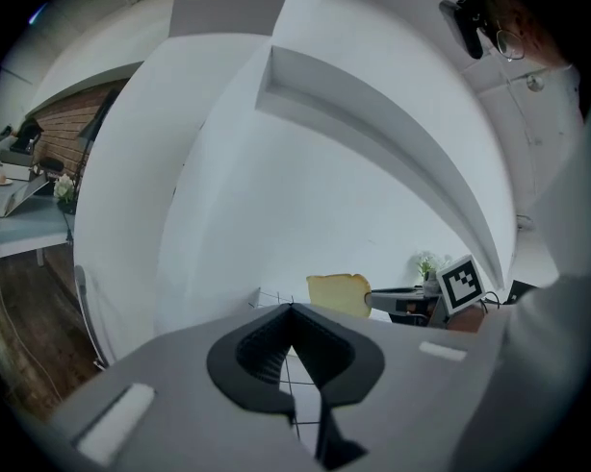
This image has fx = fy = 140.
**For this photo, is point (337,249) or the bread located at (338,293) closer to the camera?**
the bread located at (338,293)

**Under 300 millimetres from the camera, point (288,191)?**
no

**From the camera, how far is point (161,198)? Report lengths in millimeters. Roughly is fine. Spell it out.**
two hundred twenty-two millimetres

